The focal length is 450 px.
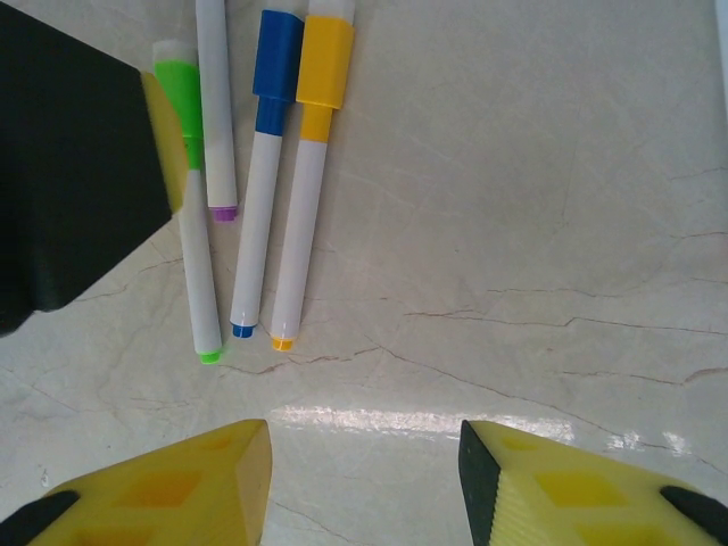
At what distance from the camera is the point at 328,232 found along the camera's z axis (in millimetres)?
152

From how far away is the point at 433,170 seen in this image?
13.7cm

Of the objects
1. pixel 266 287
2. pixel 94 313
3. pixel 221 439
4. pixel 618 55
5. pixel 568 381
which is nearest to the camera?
pixel 221 439

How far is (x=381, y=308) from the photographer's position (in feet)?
0.496

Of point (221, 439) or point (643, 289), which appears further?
point (643, 289)

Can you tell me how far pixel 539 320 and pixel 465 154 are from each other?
55 mm

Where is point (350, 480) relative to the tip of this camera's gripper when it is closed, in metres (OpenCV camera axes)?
(-0.004, 0.043, 0.076)

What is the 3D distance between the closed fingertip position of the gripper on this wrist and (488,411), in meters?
0.068

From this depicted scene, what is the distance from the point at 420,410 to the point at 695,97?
12.0 centimetres

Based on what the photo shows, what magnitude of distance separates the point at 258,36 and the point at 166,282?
0.099m

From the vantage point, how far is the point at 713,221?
0.382 feet

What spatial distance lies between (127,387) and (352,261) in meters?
0.124

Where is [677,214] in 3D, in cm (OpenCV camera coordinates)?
(8.5, -1.6, 11.9)

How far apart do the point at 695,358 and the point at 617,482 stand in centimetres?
8.3

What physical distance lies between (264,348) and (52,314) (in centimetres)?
11.1

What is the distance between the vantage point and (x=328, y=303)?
0.157m

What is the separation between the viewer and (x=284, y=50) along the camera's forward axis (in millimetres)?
132

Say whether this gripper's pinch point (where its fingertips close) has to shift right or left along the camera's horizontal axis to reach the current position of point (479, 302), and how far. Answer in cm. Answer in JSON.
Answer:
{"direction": "right", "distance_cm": 3.6}

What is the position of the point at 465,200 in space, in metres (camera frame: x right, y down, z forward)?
(0.032, -0.022, 0.136)

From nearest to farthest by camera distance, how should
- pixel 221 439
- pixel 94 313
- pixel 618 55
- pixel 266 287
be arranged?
pixel 221 439, pixel 618 55, pixel 266 287, pixel 94 313

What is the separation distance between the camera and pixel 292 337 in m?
0.159

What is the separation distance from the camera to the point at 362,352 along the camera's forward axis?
0.157 meters

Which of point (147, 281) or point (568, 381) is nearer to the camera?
point (568, 381)

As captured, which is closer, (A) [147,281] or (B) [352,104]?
(B) [352,104]

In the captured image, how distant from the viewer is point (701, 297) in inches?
4.75

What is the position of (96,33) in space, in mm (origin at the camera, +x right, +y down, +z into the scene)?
(-99, -91, 166)

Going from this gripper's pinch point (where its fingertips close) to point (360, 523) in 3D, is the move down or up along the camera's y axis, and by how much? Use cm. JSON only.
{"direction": "down", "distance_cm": 6.1}
